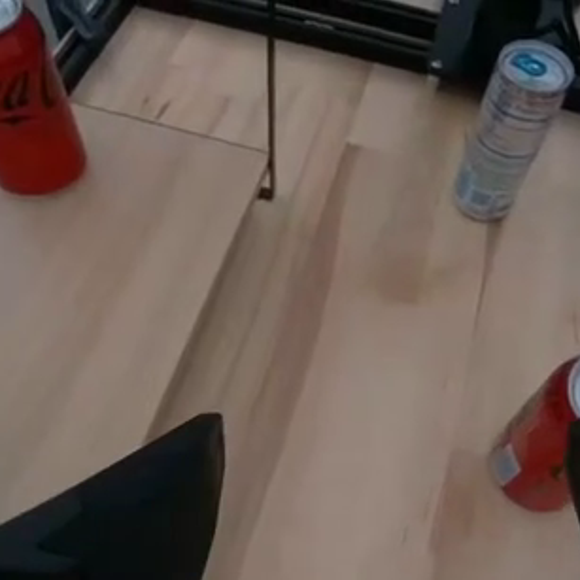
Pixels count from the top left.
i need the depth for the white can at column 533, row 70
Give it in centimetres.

41cm

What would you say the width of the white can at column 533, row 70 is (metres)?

0.05m

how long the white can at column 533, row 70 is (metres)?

0.14m

